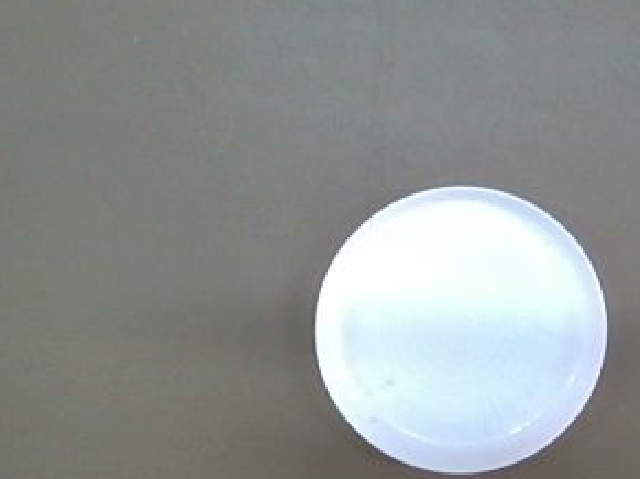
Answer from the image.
- Tell me the distance from the viewpoint to point (509,31). Roughly is fine. Tell me briefly.
- The camera is 53 centimeters from point (509,31).
- Tell me the distance from the viewpoint to point (330,135). Roughly is fine. Tell me briefly.
- The camera is 55 centimeters from point (330,135).
- Tell me the distance from the viewpoint to point (511,354). Roughly is fine. Tell me briefly.
- The camera is 54 centimeters from point (511,354).
